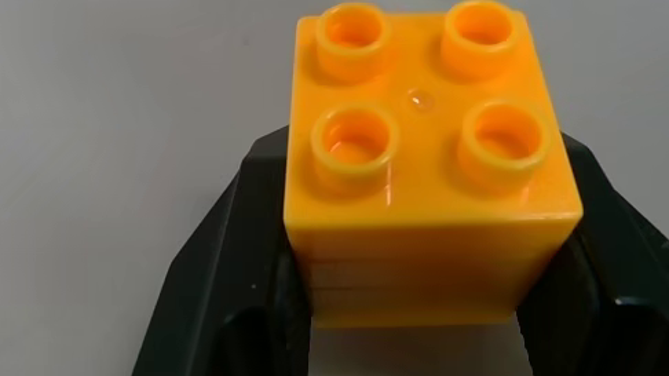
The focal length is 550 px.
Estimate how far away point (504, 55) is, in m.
0.072
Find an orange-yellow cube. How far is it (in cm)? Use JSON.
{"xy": [432, 203], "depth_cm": 6.3}
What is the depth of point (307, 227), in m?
0.063
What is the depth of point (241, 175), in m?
0.078
